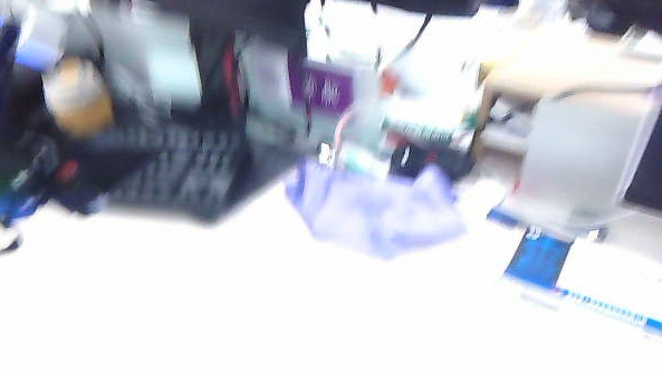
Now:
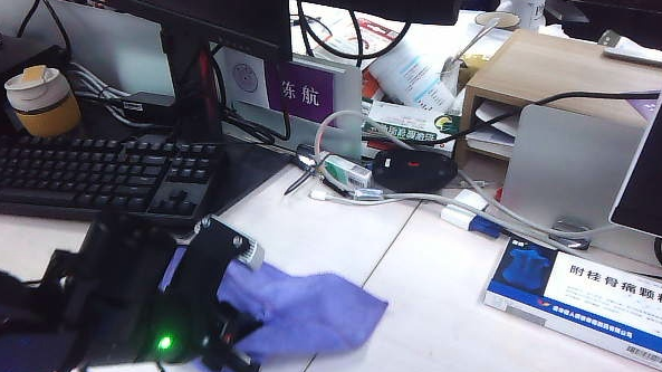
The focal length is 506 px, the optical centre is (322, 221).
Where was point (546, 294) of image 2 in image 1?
[559, 283]
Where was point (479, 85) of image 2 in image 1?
[497, 80]
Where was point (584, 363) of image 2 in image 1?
[596, 349]
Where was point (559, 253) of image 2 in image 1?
[573, 244]
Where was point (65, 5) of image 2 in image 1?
[100, 9]
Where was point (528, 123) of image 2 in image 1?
[543, 116]
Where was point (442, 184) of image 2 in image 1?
[460, 177]
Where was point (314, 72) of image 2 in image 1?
[333, 71]
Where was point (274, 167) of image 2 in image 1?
[295, 161]
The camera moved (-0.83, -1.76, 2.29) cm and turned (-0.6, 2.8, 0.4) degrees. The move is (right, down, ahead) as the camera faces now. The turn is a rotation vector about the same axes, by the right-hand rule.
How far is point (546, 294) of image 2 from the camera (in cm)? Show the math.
Match in image 1: (559, 283)
Lens distortion: small
With the camera's turn undone = (559, 283) rotated by (0.6, -2.8, -0.4) degrees = (530, 275)
Shift in y = 275 - 294 = -19 px
Pixels from centre = 275 - 221 = 54 px
Depth = (focal length × move down - pixels from centre × move ahead) / shift = (506 × (-1.76) - 54 × 2.29) / (-19) = (-890.56 - 123.66) / (-19) = -1014.22 / (-19) = 53.4 cm
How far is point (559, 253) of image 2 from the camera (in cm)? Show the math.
Match in image 1: (573, 244)
Lens distortion: small
With the camera's turn undone = (573, 244) rotated by (0.6, -2.8, -0.4) degrees = (543, 237)
Shift in x = 543 - 559 = -16 px
Pixels from centre = 543 - 322 = 221 px
Depth = (focal length × move right - pixels from centre × move ahead) / shift = (506 × (-0.83) - 221 × 2.29) / (-16) = (-419.98 - 506.09) / (-16) = -926.07 / (-16) = 57.9 cm
